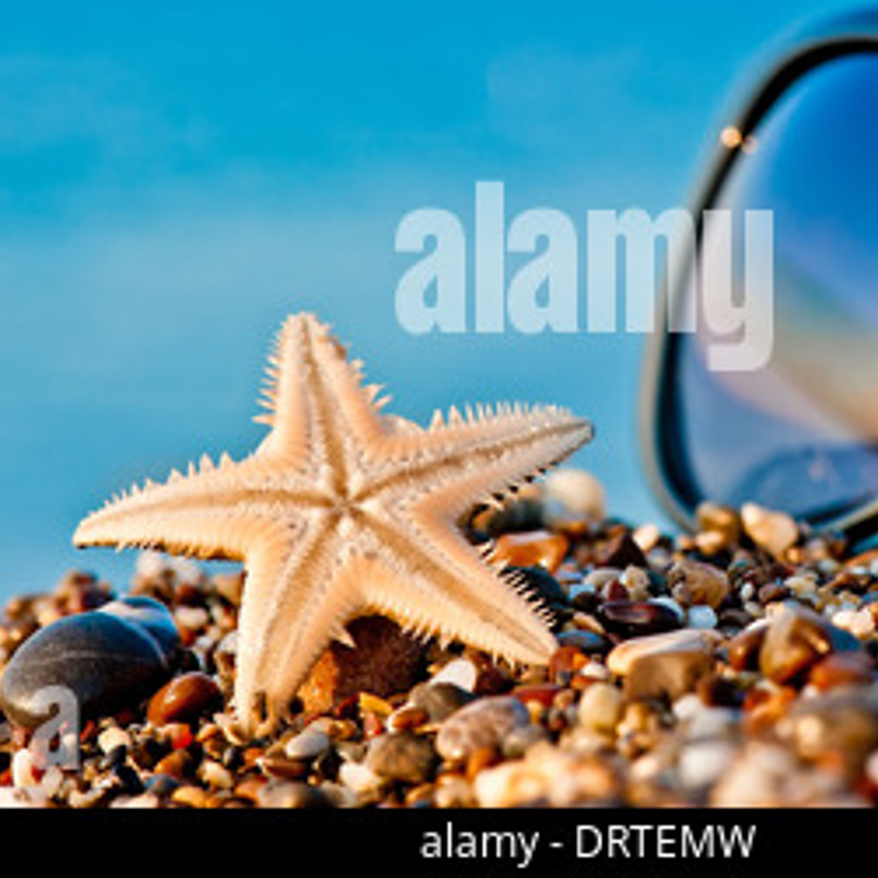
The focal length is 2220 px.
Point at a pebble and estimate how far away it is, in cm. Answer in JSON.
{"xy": [89, 662], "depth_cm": 20.9}
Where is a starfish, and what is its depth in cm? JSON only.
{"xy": [348, 519], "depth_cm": 20.0}
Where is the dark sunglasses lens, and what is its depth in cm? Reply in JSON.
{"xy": [865, 281], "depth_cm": 30.8}
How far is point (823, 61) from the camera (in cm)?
32.6
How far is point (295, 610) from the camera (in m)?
0.196
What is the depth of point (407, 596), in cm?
19.6
